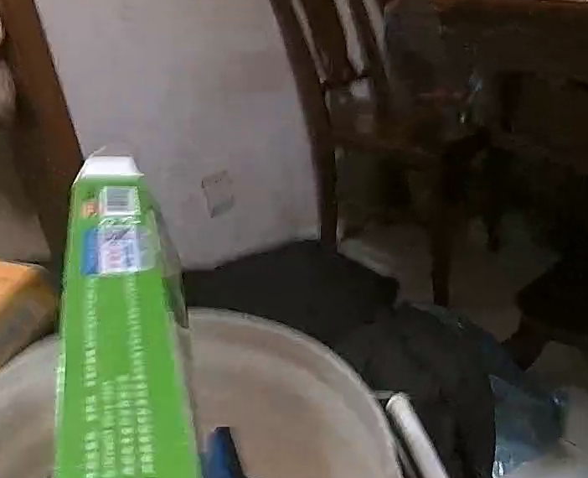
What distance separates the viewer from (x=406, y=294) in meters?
1.339

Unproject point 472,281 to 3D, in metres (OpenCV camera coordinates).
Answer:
(0.489, 0.096, 1.331)

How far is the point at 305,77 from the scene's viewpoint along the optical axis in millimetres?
1356

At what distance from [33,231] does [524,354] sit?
3.969 ft

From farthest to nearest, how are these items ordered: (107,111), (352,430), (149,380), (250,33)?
(250,33)
(107,111)
(352,430)
(149,380)

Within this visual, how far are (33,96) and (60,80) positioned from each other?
65 mm

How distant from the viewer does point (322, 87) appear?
1375mm

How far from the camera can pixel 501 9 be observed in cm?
45.9

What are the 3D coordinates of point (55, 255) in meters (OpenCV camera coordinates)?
(-0.613, 0.032, 1.231)

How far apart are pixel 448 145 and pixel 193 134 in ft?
2.016

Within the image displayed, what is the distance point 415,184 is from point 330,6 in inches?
26.77

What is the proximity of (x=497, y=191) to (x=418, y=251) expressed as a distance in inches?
12.23

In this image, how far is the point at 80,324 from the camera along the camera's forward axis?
10.6cm

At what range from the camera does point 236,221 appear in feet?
4.404

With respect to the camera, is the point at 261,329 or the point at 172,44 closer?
the point at 261,329

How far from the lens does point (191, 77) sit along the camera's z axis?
1.156 metres

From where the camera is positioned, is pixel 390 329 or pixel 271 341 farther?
pixel 390 329

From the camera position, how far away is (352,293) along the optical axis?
3.672 feet

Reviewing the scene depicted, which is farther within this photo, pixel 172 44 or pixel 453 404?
pixel 172 44

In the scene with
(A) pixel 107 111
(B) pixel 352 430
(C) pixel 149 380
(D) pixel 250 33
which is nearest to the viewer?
(C) pixel 149 380

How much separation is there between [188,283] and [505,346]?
0.715 metres

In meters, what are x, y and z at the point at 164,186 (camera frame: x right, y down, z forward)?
(-0.294, -0.124, 1.159)

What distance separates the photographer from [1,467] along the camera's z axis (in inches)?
10.12
